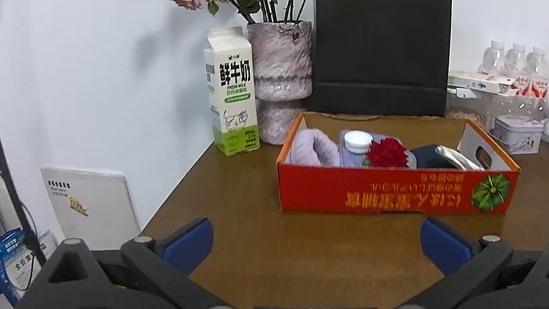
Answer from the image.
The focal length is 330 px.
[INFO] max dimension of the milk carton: 23.3 centimetres.
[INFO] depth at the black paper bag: 57.3 centimetres.
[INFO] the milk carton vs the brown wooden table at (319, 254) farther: The milk carton.
